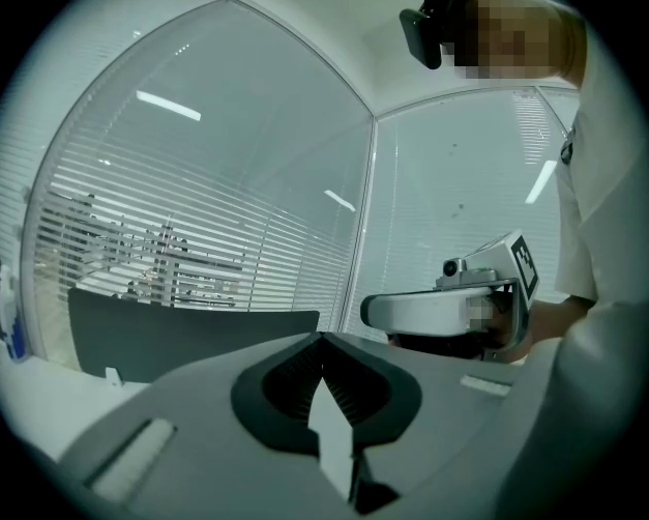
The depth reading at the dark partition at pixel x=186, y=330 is 30.9cm.
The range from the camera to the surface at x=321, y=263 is 69.7cm.
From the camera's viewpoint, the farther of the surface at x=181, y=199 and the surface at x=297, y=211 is the surface at x=297, y=211.
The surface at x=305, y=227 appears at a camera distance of 61.6cm.
